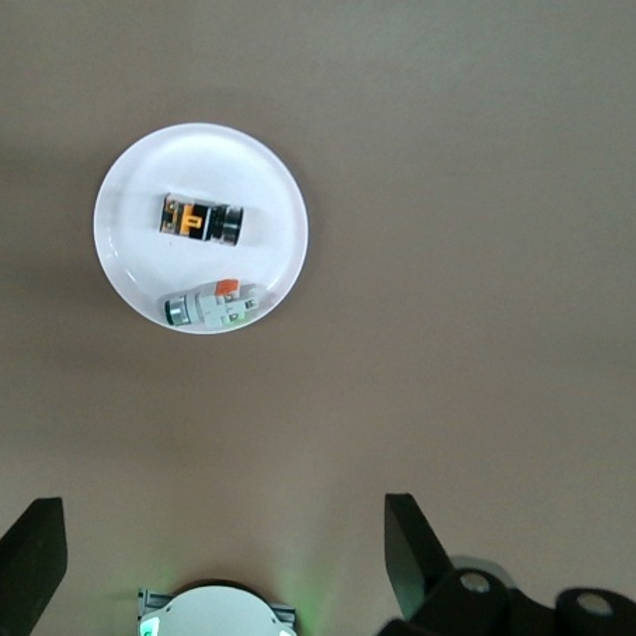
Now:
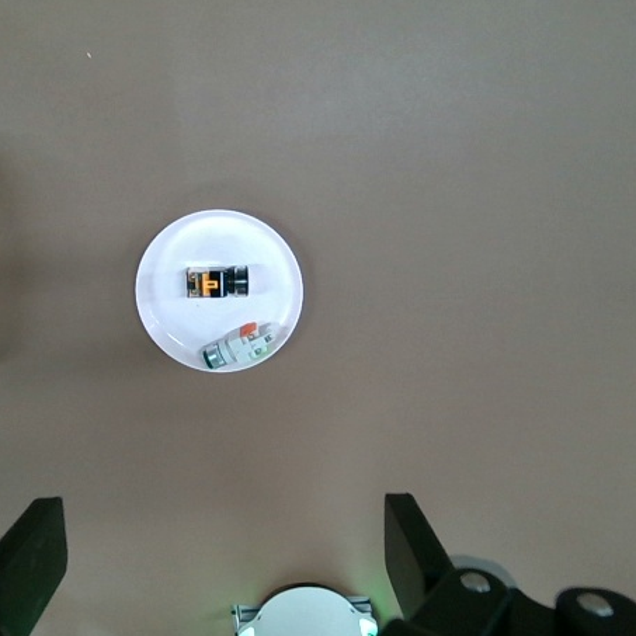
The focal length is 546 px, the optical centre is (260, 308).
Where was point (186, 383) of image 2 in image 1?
[136, 335]
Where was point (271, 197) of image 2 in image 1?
[293, 126]
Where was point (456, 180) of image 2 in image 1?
[526, 160]
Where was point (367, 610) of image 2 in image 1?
[289, 620]
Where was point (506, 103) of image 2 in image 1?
[615, 75]
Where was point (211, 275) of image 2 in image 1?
[195, 210]
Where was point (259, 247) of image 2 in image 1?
[262, 187]
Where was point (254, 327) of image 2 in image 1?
[235, 286]
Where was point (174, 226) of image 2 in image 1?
[161, 136]
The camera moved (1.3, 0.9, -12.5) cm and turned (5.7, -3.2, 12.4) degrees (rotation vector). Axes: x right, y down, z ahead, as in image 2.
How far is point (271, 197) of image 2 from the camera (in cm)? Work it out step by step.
Same point in image 1: (293, 126)
Lens distortion: small
With the camera's turn undone = (293, 126) rotated by (-5.7, 3.2, -12.4) degrees = (289, 178)
Disparity in y = 178 - 197 = -19 px
Pixels from centre = 178 - 308 = -130 px
Depth = (focal length · move down - pixels from centre · move ahead) / disparity = (546 · 0.9 - (-130) · (-12.5)) / (-19) = (491.4 - 1625) / (-19) = -1133.6 / (-19) = 59.7 cm
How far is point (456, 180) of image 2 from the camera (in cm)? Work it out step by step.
Same point in image 1: (526, 160)
Lens distortion: small
With the camera's turn undone = (526, 160) rotated by (-5.7, 3.2, -12.4) degrees = (524, 157)
Disparity in x = 524 - 456 = 68 px
Pixels from centre = 524 - 260 = 264 px
Depth = (focal length · move right - pixels from centre · move ahead) / disparity = (546 · 1.3 - 264 · (-12.5)) / 68 = (709.8 - (-3300)) / 68 = 4009.8 / 68 = 59.0 cm
